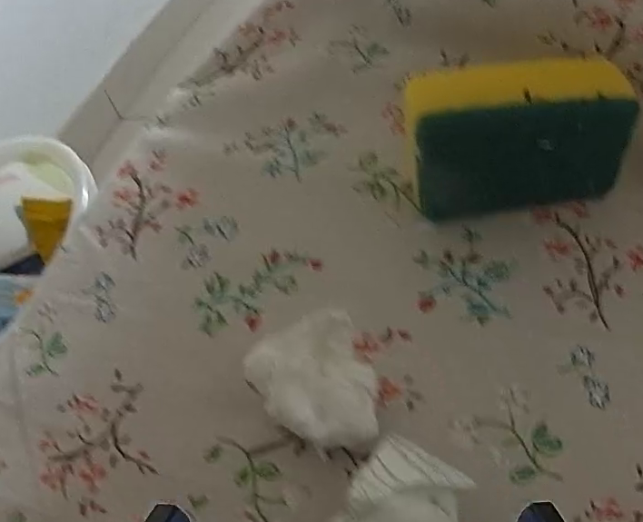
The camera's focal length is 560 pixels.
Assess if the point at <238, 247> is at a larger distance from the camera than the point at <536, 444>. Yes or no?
Yes.
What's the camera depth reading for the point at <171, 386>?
About 207 millimetres.
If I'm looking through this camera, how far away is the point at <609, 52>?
About 205 millimetres.
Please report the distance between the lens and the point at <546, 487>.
About 163 millimetres.
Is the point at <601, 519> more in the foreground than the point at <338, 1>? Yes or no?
Yes.
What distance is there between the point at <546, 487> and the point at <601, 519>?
About 23 millimetres.
